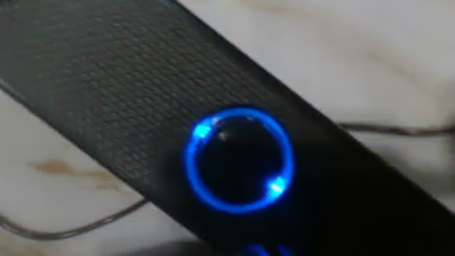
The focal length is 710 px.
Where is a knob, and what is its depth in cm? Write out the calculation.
Pixel: (240, 154)
Edges: (184, 160), (292, 160)
Apparent span = 292 - 184 = 108 px
Real span ~ 3.6 cm
Depth = focal length * real span / apparent span = 710 * 3.6 / 108 = 23.7 cm
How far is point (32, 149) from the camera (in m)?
0.294
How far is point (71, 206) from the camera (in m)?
0.297
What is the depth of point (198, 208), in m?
0.239
